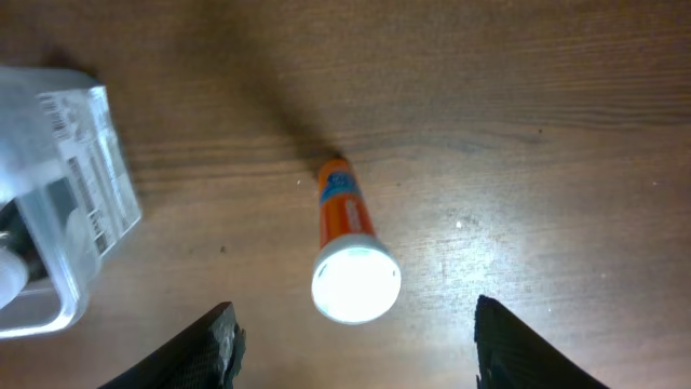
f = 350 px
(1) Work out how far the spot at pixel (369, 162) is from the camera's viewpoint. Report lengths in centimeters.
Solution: 25.8 centimeters
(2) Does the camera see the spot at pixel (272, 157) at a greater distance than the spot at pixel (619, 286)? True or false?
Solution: false
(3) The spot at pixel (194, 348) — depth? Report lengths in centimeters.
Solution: 6.9 centimeters
